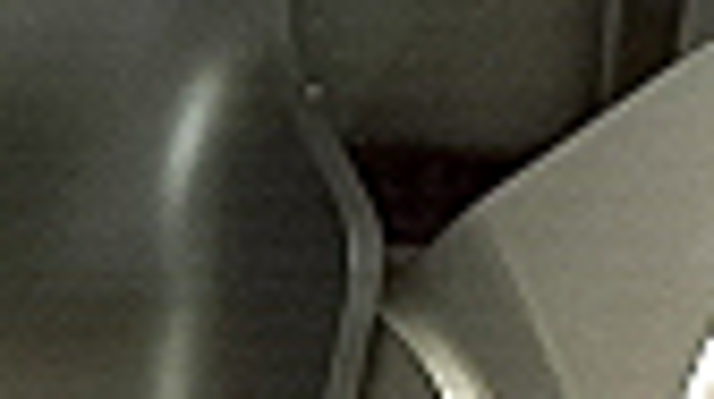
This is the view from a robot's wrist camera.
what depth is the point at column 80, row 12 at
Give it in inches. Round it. The point at column 80, row 12 sits about 7 in away.
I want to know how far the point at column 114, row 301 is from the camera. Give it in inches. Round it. It's 8 in away.
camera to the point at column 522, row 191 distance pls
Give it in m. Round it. Maybe 0.19 m.
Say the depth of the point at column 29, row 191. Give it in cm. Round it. About 18 cm.
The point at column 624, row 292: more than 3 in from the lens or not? yes
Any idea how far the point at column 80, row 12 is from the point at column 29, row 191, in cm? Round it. It comes to 5 cm.
